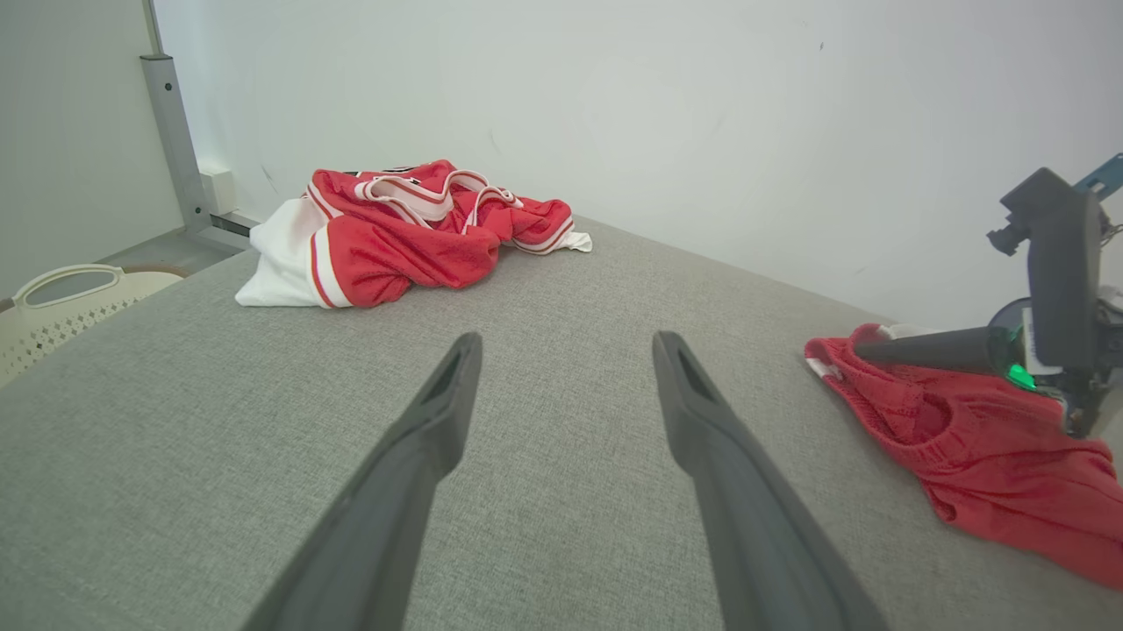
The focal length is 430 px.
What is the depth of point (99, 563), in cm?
16.6
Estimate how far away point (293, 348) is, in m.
0.255
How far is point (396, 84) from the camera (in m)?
0.658
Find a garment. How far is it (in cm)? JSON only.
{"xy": [383, 230], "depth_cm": 29.2}
